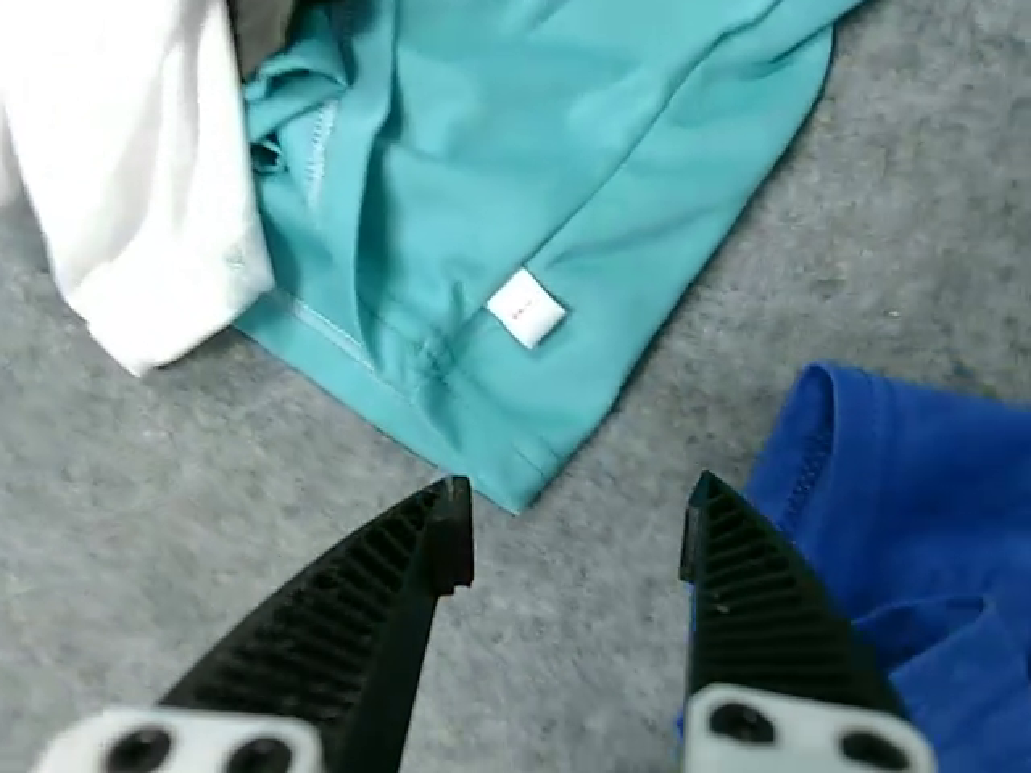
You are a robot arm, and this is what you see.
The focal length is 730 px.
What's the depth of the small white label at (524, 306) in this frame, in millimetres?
The camera is 199 mm from the small white label at (524, 306).
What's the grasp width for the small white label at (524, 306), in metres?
Looks like 0.018 m.
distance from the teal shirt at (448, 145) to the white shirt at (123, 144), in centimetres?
Roughly 9.4 cm in a straight line.
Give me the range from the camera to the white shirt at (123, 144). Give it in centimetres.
It's 21.1 cm away.
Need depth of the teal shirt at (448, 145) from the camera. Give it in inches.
Roughly 8.0 in from the viewpoint.
